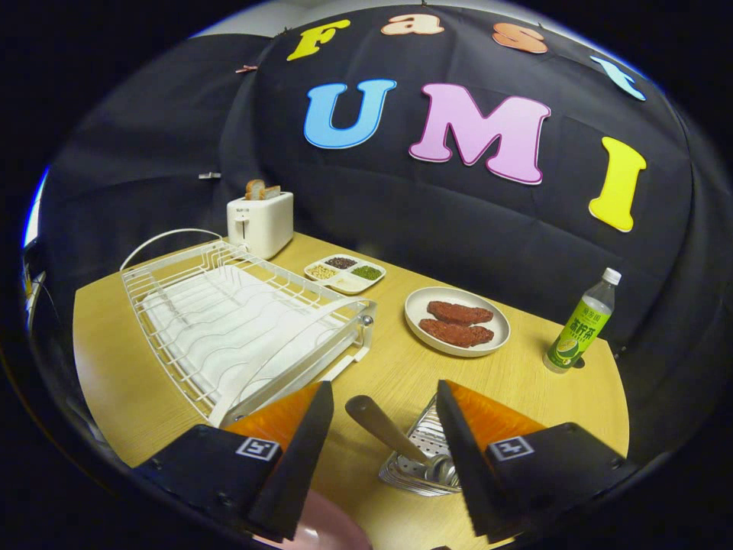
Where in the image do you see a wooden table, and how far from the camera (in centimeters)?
(430, 374), 30.9 centimeters

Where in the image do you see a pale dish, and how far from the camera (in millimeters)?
[422, 307], 456 millimeters

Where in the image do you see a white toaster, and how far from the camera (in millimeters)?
(262, 221), 515 millimeters

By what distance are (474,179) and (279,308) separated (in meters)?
0.542

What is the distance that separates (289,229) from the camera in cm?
67.0

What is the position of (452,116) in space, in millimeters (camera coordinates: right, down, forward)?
(203, -467, 484)

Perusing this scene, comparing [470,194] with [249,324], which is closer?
[249,324]

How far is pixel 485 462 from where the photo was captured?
5.4cm

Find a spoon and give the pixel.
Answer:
(384, 431)

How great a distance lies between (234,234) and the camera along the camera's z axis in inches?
20.32

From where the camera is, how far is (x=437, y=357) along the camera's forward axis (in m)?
0.343

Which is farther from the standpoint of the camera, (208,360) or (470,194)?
(470,194)

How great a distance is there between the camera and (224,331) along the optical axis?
1.082 ft

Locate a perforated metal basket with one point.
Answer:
(411,472)

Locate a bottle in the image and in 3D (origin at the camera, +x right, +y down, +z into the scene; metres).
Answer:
(582, 320), at (0.320, 0.075, 0.262)

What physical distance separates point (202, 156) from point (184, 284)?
752 mm

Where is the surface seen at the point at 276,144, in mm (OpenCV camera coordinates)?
(-335, -537, 746)

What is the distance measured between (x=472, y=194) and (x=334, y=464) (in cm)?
64.7

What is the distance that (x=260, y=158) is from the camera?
2.613ft

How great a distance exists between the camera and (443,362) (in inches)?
13.14

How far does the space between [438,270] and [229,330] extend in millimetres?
533

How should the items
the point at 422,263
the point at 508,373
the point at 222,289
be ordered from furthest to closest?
the point at 422,263, the point at 222,289, the point at 508,373

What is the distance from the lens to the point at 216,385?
0.232m
